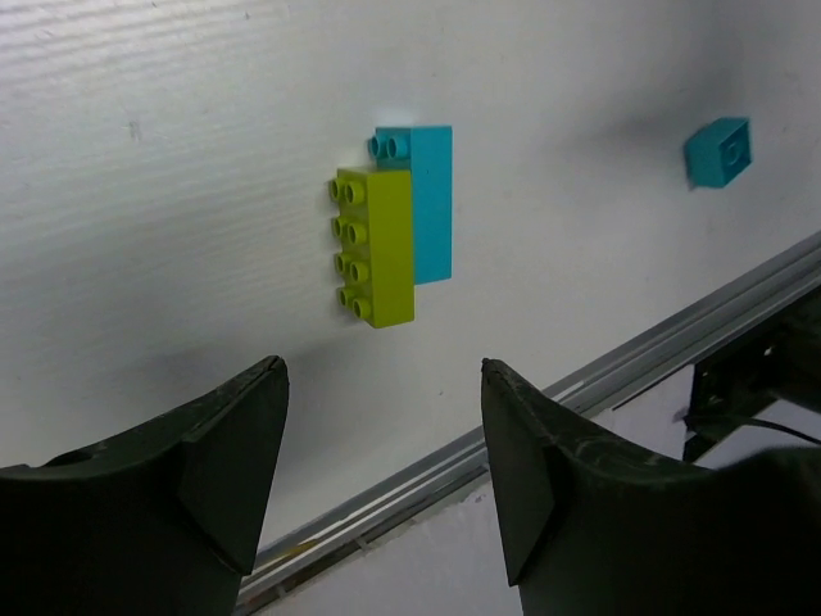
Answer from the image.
Query: Want the cyan lego at (x=720, y=150) closer to the image centre? Push it from which side, left or right?
[1] left [2] right
Result: [2]
Query: If the photo were rotated 180 degrees, which side of the lime green lego at (x=372, y=225) would the cyan lego at (x=720, y=150) be on, left or right?
[1] right [2] left
Result: [2]
